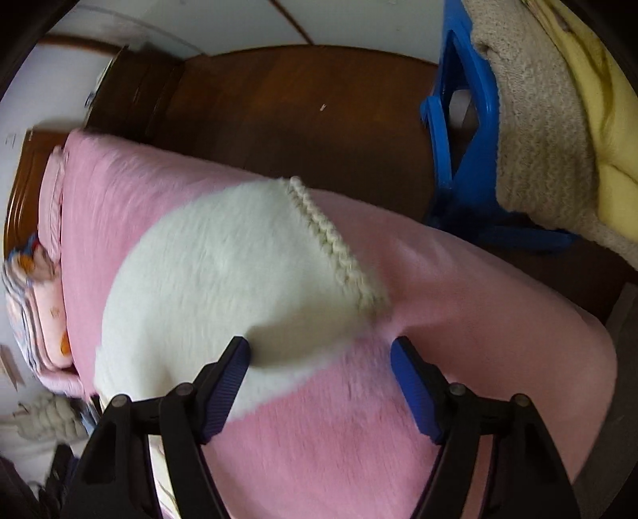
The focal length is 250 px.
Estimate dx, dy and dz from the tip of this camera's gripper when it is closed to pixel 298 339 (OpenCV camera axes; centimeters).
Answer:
(-1.1, -0.6, -1.9)

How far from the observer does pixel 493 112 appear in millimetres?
131

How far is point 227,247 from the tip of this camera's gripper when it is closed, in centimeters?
7.6

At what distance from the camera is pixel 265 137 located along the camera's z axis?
2.360ft

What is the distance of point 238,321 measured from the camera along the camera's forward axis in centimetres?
12.1

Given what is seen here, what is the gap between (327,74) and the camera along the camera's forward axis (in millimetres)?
614

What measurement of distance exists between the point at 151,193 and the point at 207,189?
0.072 metres

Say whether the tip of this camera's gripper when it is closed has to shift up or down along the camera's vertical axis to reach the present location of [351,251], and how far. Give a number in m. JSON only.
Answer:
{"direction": "up", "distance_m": 0.047}

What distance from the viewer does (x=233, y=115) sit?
2.529 ft

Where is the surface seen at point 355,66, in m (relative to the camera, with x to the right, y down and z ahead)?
(0.111, -0.675, 0.574)

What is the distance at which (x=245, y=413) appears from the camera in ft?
0.390

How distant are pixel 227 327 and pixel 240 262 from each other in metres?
0.036

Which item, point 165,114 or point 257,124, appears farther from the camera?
point 165,114

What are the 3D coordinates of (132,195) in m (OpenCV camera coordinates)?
(-0.190, -0.080, 0.183)

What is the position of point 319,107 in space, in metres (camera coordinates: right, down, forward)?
(-0.003, -0.522, 0.639)

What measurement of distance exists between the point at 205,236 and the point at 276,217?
4.8cm

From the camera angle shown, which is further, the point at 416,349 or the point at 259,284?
the point at 259,284

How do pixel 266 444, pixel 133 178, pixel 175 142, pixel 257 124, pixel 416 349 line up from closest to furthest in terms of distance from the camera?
pixel 416 349, pixel 266 444, pixel 133 178, pixel 257 124, pixel 175 142

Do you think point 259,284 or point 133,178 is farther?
point 133,178

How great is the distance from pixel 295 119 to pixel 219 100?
0.473m

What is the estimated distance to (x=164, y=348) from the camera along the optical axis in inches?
5.71

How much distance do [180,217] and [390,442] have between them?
187 millimetres

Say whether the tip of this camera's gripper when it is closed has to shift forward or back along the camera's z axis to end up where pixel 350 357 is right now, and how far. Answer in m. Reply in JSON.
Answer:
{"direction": "back", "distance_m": 0.027}

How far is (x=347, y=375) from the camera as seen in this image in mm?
101

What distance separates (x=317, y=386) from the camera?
10.5 cm

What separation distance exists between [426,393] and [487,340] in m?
0.045

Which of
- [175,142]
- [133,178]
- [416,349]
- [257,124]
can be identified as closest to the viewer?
[416,349]
